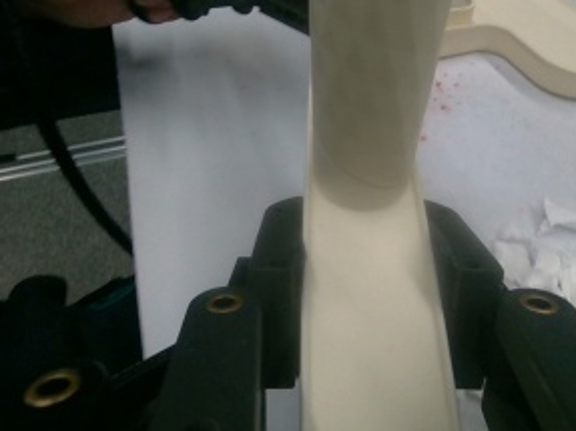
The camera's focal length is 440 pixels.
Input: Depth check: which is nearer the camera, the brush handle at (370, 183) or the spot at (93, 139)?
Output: Going with the brush handle at (370, 183).
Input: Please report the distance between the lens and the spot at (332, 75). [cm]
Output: Estimated at 8.0 cm.
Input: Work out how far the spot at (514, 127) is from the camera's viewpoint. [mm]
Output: Its depth is about 240 mm.
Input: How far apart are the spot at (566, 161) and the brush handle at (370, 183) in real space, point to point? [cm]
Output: The distance is about 18.2 cm.
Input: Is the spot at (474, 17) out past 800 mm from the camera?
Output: no
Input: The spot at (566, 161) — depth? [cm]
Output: Roughly 22.2 cm from the viewpoint.
